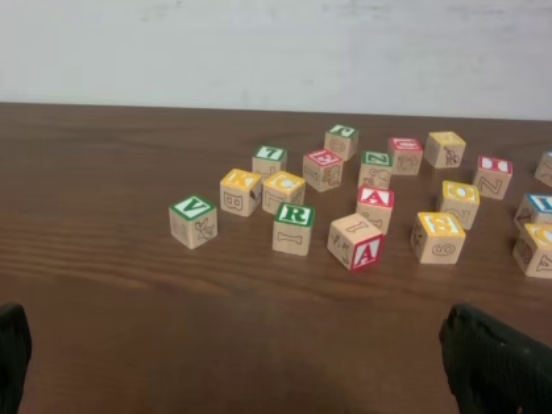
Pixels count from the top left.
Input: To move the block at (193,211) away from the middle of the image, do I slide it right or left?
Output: Left
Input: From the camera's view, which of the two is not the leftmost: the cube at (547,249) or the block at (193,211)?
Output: The cube
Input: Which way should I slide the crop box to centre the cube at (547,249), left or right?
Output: Right
